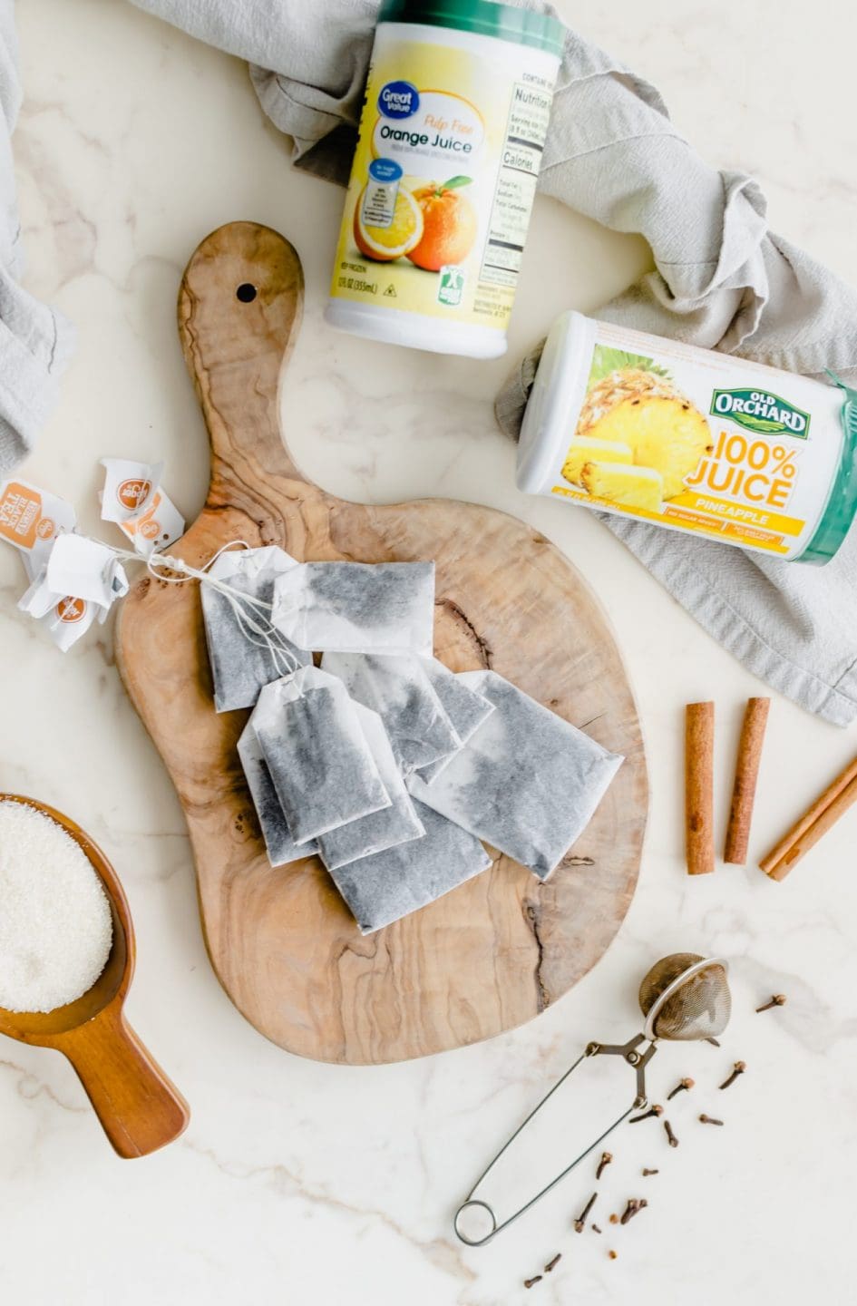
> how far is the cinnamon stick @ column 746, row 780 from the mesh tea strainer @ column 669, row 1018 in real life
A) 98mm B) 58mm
A) 98mm
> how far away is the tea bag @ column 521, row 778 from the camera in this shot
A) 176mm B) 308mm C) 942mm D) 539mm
D) 539mm
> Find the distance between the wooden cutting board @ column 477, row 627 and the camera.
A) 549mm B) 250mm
A) 549mm
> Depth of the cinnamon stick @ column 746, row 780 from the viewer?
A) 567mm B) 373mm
A) 567mm
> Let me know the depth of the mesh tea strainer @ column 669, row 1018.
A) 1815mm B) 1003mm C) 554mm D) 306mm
C) 554mm
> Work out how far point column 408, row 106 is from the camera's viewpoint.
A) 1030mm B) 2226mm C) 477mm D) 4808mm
C) 477mm
